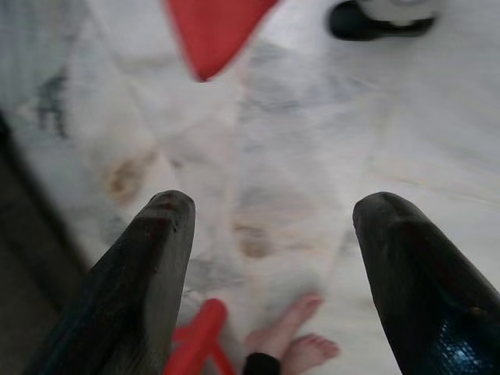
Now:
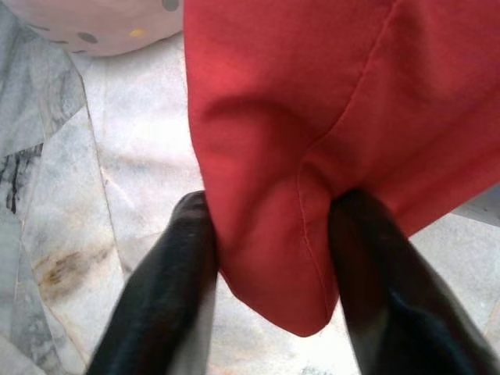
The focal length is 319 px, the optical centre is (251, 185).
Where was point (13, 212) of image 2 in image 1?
[64, 138]
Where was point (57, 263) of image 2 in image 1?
[116, 173]
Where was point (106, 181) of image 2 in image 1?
[134, 88]
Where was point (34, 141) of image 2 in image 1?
[56, 65]
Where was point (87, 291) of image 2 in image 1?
[148, 191]
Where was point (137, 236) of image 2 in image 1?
[176, 132]
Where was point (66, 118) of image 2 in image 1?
[76, 33]
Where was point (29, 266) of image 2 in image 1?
[95, 180]
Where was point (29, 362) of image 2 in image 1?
hidden
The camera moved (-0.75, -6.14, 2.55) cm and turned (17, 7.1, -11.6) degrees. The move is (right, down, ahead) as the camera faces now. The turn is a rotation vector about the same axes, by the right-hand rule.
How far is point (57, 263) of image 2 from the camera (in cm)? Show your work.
In image 1: (116, 173)
Lens distortion: small
Corrected for the turn = (116, 173) rotated by (-17, -7.1, 11.6) degrees = (59, 237)
Shift in y = 237 - 263 = -26 px
Pixels from centre = 237 - 185 = 52 px
Depth = (focal length * move down - pixels from centre * move ahead) / shift = (319 * (-6.14) - 52 * 2.55) / (-26) = (-1958.66 - 132.6) / (-26) = -2091.26 / (-26) = 80.4 cm
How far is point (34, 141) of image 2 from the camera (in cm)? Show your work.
In image 1: (56, 65)
Lens distortion: small
Corrected for the turn = (56, 65) rotated by (-17, -7.1, 11.6) degrees = (36, 119)
Shift in y = 119 - 141 = -22 px
Pixels from centre = 119 - 185 = -66 px
Depth = (focal length * move down - pixels from centre * move ahead) / shift = (319 * (-6.14) - (-66) * 2.55) / (-22) = (-1958.66 - (-168.3)) / (-22) = -1790.36 / (-22) = 81.4 cm
